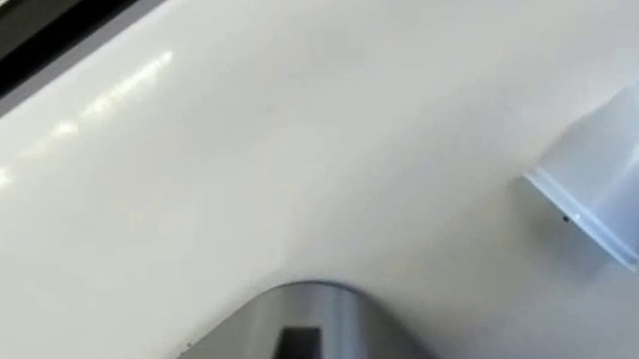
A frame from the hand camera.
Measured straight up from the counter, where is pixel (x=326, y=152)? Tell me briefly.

Relative to the counter, the height of pixel (x=326, y=152) is 0.000 metres.

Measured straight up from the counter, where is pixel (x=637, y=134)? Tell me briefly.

Relative to the counter, the height of pixel (x=637, y=134) is 0.019 metres.

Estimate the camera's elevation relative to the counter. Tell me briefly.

The camera is 0.285 metres above the counter.

